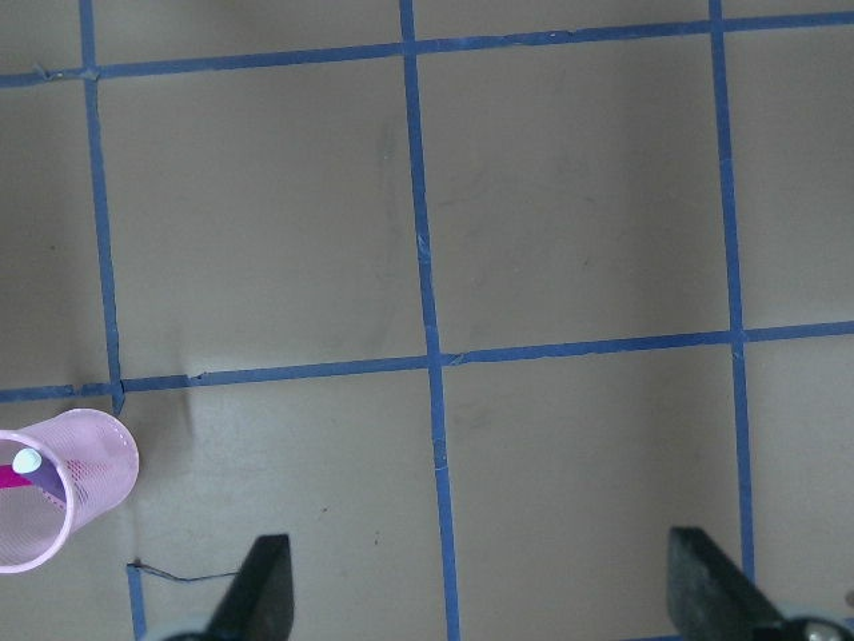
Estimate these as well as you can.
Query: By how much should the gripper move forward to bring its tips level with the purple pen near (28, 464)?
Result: About 199 millimetres
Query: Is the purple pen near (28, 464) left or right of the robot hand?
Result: Left
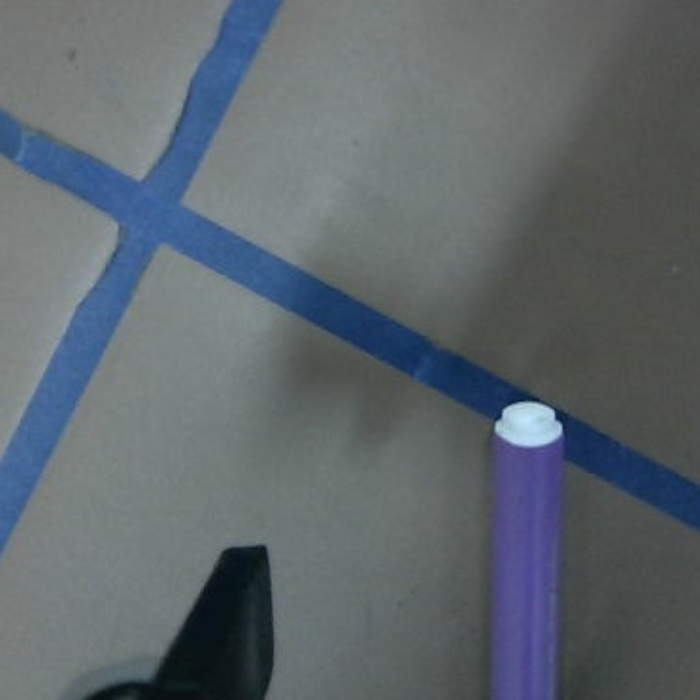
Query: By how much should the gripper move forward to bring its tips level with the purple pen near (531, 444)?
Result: About 34 millimetres
